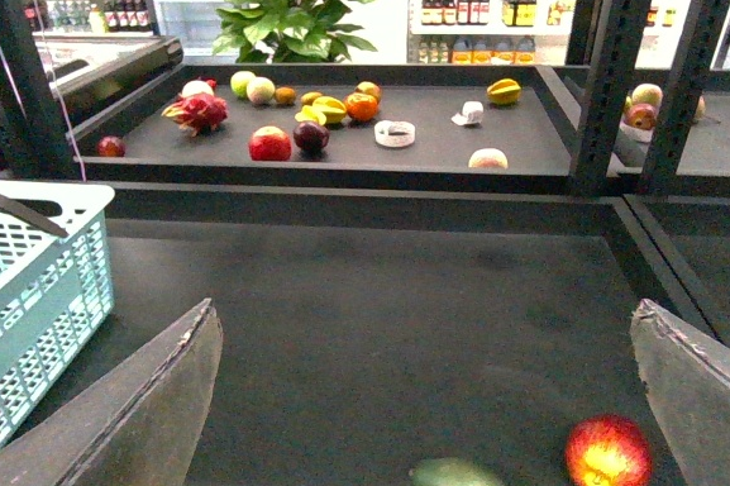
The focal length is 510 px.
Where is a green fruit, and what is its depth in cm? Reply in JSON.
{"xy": [442, 476], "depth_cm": 48.6}
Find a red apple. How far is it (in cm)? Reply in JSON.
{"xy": [270, 144], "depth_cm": 109.9}
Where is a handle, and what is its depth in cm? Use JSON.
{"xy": [48, 227], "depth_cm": 54.0}
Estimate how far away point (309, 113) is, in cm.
128.6
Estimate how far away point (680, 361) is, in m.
0.08
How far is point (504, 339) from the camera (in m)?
0.68
